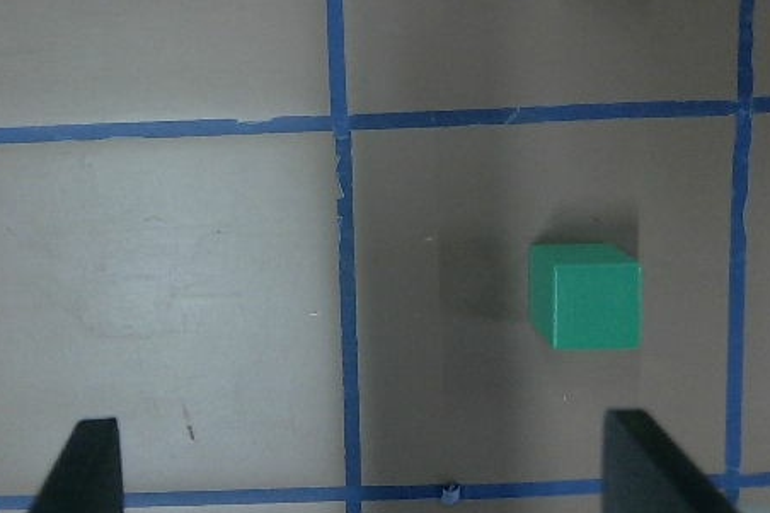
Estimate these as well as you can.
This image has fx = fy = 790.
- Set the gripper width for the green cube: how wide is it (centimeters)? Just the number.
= 6.2
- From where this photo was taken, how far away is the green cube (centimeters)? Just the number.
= 44.3
